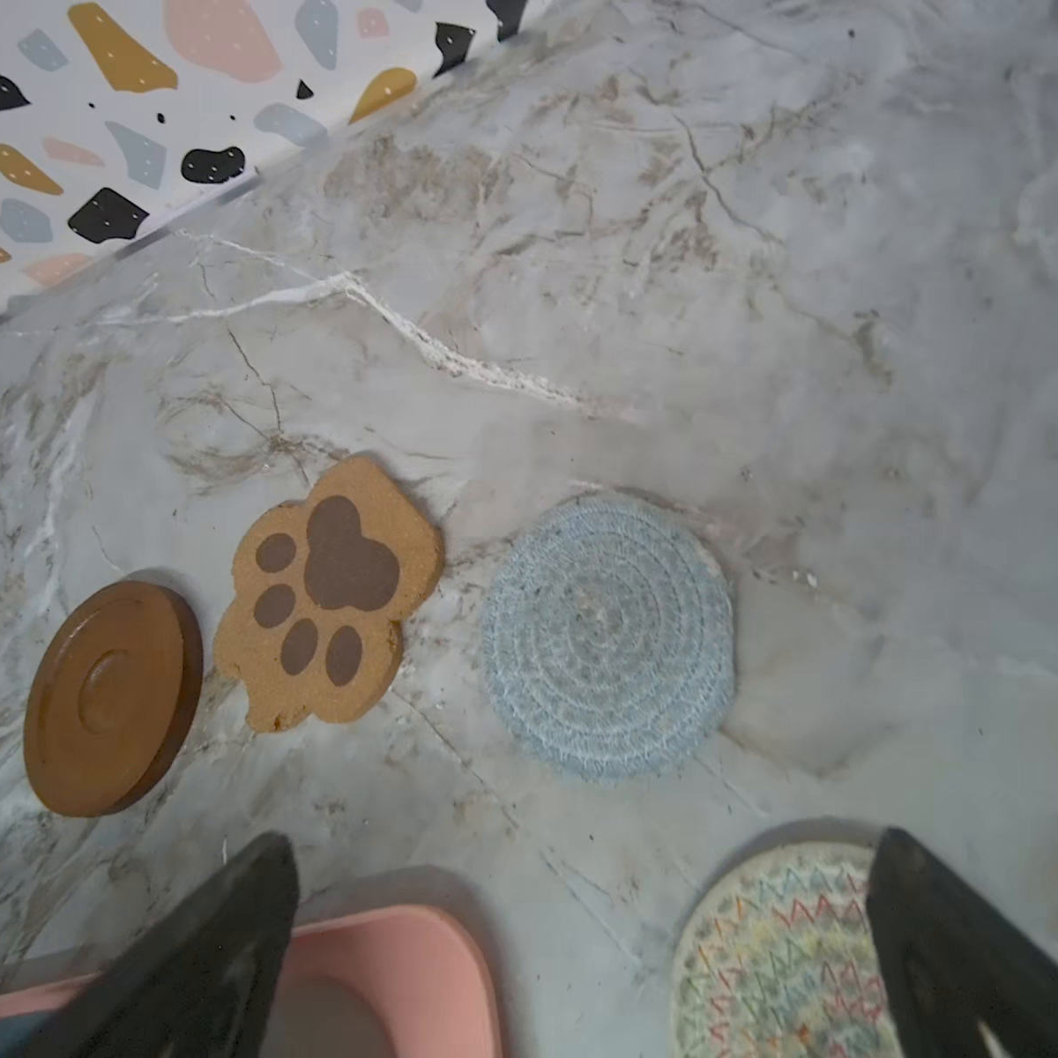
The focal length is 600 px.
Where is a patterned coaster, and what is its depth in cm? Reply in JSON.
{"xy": [609, 670], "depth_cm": 23.2}
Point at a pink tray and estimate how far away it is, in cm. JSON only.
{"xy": [398, 953], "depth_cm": 22.3}
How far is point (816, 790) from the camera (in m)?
0.200
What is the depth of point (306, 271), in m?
0.364
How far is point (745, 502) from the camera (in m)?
0.237
